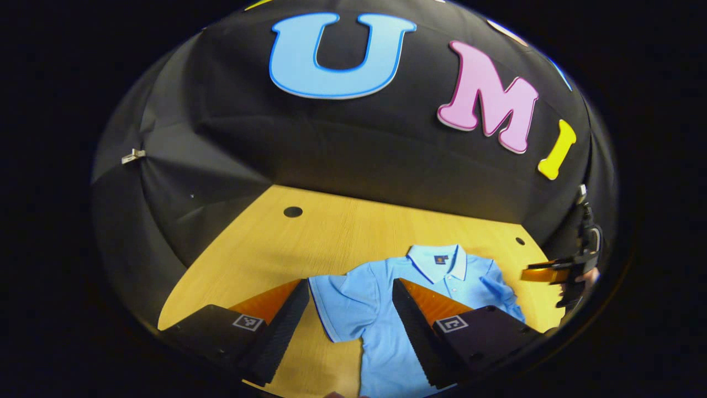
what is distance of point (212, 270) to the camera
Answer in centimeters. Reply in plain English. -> Point (212, 270) lies at roughly 25.3 cm from the camera.
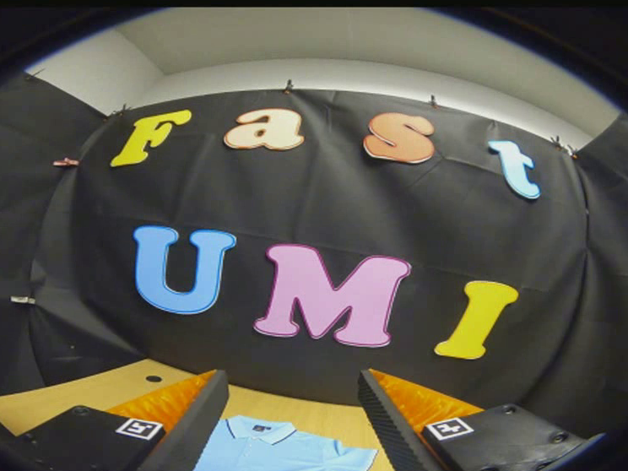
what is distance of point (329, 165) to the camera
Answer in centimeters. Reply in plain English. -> Point (329, 165) lies at roughly 69.8 cm from the camera.
